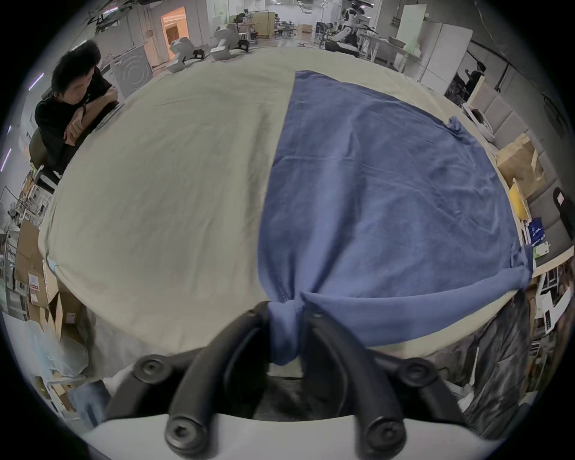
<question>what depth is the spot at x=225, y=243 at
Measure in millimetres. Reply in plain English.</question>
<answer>In camera coordinates, the spot at x=225, y=243 has a depth of 129 millimetres.</answer>
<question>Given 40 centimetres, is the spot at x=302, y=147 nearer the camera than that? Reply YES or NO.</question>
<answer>YES.</answer>
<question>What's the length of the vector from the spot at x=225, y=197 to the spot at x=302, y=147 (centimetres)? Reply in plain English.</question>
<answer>The segment joining the spot at x=225, y=197 and the spot at x=302, y=147 has a length of 9.9 centimetres.</answer>
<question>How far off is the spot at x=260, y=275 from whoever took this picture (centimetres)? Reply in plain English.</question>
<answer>From the viewpoint of this photo, the spot at x=260, y=275 is 12.4 centimetres away.</answer>
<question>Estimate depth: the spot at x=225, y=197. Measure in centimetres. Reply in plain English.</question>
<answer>The spot at x=225, y=197 sits 14.4 centimetres from the camera.</answer>
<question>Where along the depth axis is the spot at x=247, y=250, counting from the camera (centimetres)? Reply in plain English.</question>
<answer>From where the picture was taken, the spot at x=247, y=250 is about 12.9 centimetres away.</answer>
